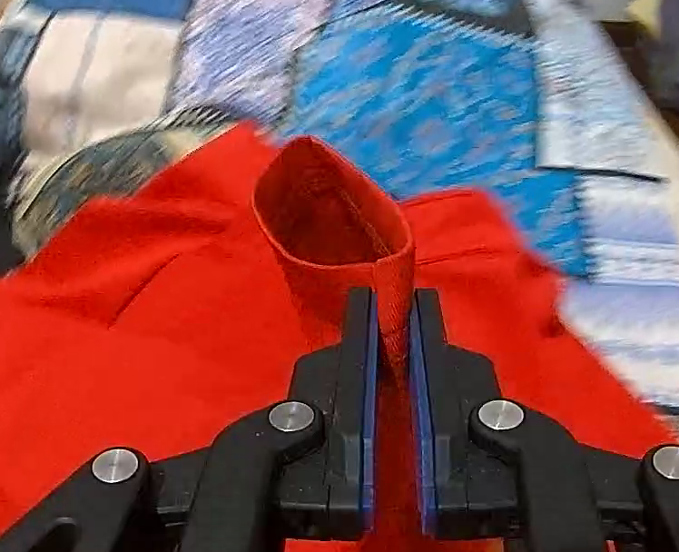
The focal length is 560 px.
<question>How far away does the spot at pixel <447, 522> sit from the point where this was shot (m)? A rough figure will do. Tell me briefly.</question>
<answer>About 0.07 m.</answer>
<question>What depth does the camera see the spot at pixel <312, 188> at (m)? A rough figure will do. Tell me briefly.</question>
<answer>Looks like 0.15 m.</answer>
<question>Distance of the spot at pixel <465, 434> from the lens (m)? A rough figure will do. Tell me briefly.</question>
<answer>Approximately 0.08 m.</answer>
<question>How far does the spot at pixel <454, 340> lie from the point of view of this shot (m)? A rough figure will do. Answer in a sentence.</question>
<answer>The depth is 0.31 m.</answer>
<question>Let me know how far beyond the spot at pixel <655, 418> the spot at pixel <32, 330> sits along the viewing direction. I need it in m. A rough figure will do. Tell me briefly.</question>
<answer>By about 0.06 m.</answer>
